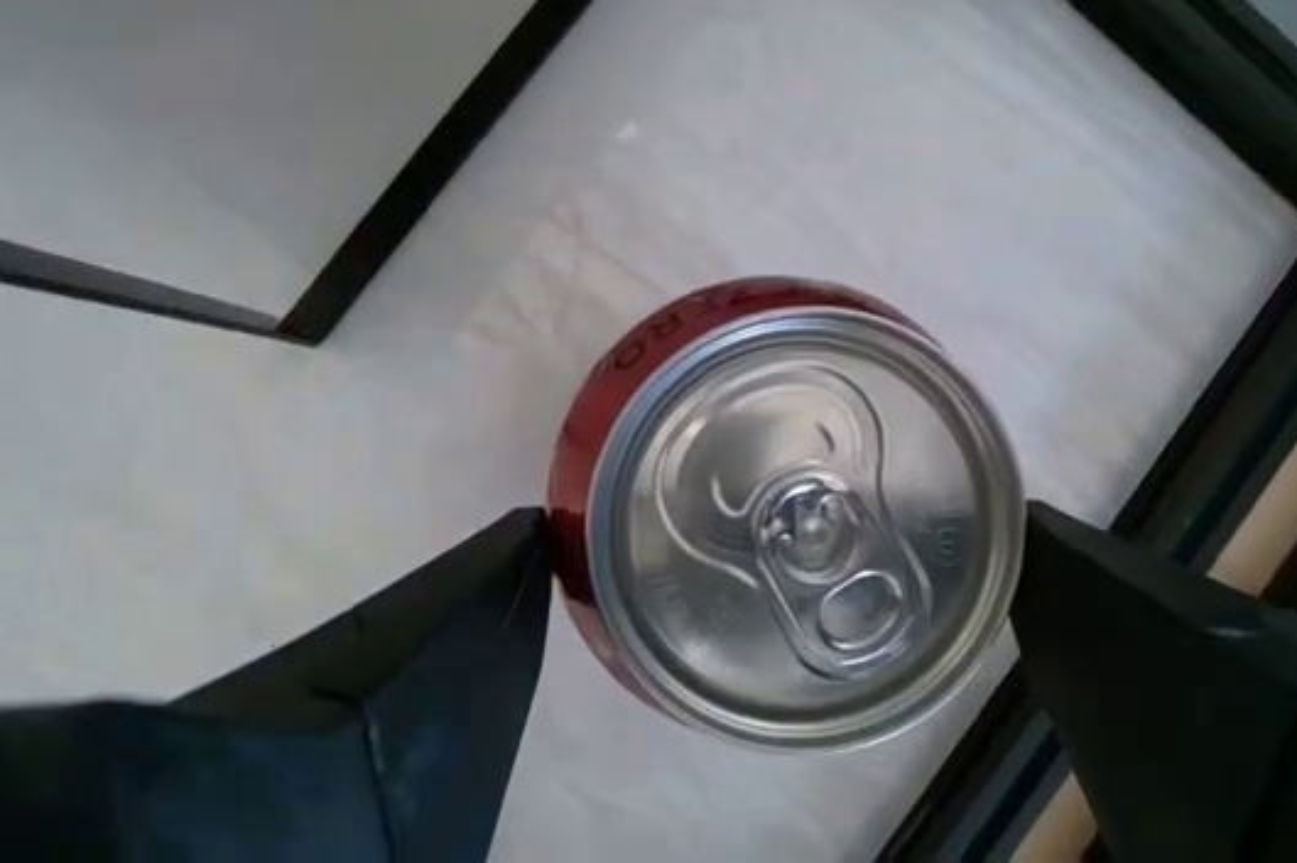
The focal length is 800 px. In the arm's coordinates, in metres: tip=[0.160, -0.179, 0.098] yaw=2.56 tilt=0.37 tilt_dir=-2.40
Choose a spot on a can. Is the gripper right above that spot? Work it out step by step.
Can: pixel (785, 484)
Where the gripper would land: (781, 556)
Offset right in the picture ≈ -0.002 m
Offset up in the picture ≈ 0.011 m
Picture right, in the arm's axes = (cos(yaw), sin(yaw)) = (cos(2.56), sin(2.56)) = (-0.836, 0.549)
Picture up, in the arm's axes = (-sin(yaw), cos(yaw)) = (-0.549, -0.836)
Move = offset right × picture right + offset up × picture up = -0.002 × (-0.836, 0.549) + 0.011 × (-0.549, -0.836) = (-0.004, -0.010) m
New position = tip + move = (0.160, -0.179) + (-0.004, -0.010) = (0.156, -0.189) m
Distance to move = √((-0.004)² + (-0.010)²) = 0.011 m
Lined up (within 0.02 m)? 0.011 < 0.02, so yes
